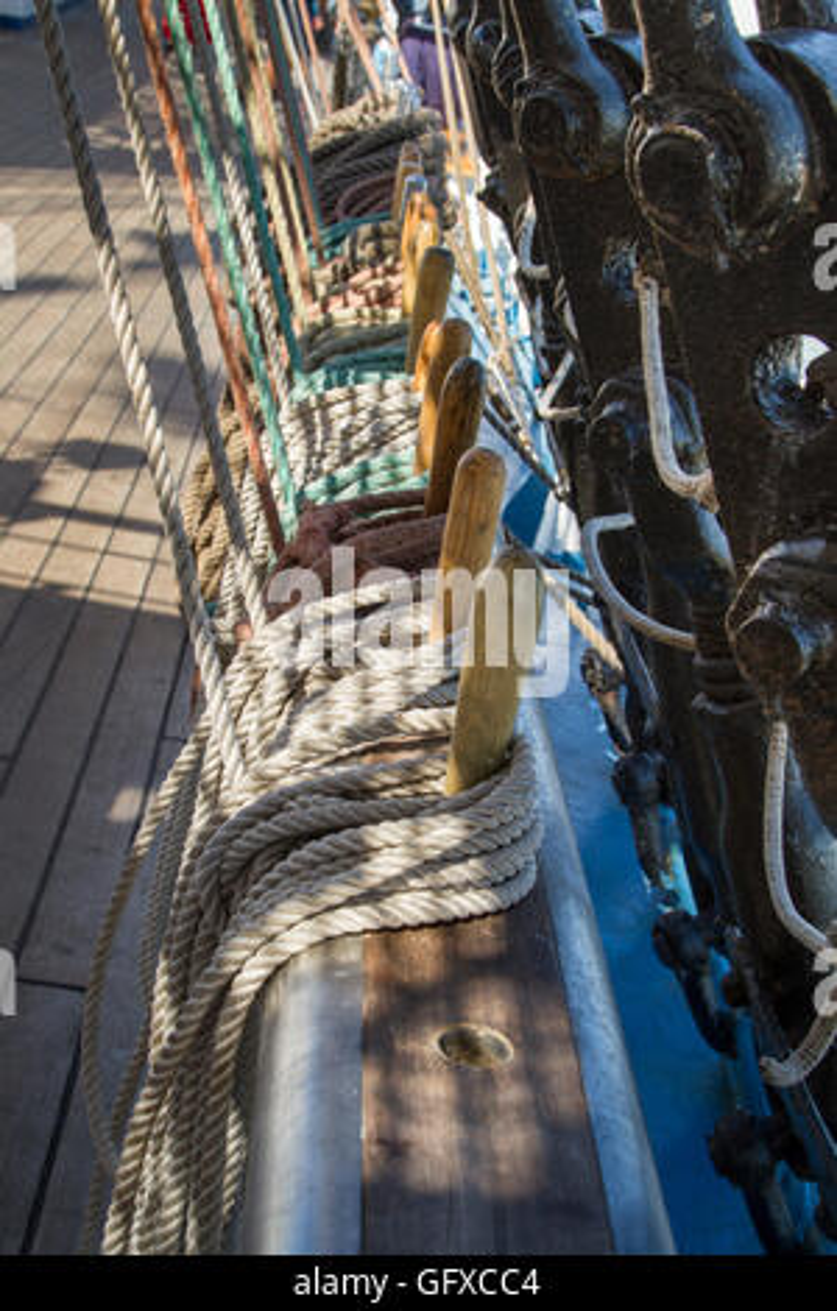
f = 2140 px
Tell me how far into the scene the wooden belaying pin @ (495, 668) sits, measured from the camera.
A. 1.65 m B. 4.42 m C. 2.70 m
A.
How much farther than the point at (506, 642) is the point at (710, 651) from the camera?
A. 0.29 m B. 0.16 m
A.
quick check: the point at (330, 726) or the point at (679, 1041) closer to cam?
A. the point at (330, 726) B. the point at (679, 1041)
A.
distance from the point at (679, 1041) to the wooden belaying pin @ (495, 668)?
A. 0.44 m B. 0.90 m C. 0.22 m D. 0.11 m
B.
